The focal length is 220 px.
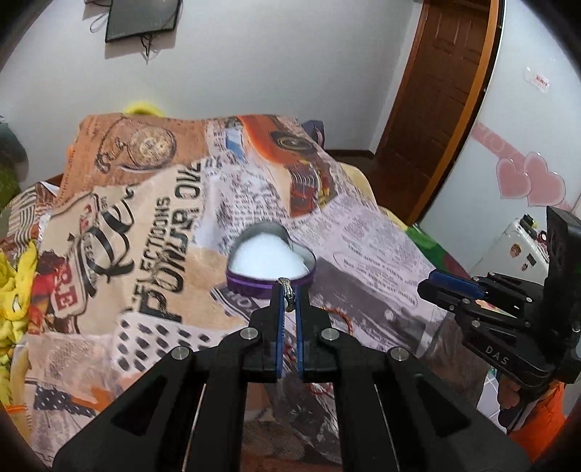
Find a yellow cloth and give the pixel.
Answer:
[13,297]

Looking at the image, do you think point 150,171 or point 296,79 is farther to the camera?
point 296,79

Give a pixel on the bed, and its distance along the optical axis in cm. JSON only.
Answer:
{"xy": [163, 224], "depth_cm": 27.9}

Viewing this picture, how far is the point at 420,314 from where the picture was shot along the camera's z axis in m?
0.230

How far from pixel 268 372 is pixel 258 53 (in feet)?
4.970

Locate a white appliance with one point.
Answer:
(516, 251)

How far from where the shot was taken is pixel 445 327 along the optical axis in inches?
8.41

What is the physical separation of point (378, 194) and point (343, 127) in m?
0.674

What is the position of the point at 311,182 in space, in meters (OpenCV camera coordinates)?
(0.040, -0.101, 0.432)

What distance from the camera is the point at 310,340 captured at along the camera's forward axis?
7.9 centimetres

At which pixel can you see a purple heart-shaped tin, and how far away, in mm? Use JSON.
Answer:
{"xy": [269, 259], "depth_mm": 261}

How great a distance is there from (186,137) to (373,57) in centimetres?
173.3

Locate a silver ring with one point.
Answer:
(288, 293)

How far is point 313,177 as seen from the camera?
0.447m

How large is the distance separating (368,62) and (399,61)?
1.372ft

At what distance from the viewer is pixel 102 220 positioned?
0.232 meters

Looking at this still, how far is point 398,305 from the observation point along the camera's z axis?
0.792 feet

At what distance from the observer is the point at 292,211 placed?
366mm

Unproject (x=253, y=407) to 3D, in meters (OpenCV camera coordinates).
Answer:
(-0.027, 0.124, 0.123)

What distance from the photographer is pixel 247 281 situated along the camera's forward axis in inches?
8.85

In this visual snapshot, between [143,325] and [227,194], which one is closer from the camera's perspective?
[143,325]

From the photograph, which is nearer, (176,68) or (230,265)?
(230,265)
